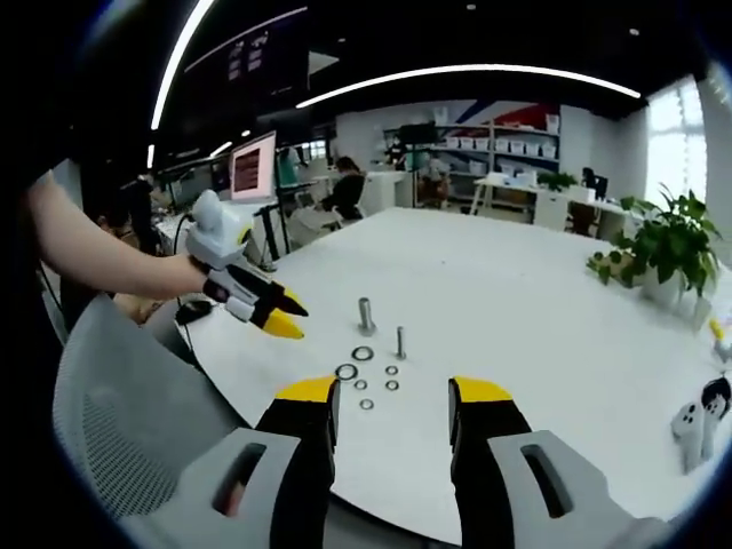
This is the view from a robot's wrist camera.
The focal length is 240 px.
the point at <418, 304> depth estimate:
491 millimeters
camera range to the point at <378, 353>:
372 millimeters
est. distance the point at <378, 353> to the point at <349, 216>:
2358 millimeters
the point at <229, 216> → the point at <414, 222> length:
893 millimeters
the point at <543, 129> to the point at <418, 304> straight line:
5559 millimeters
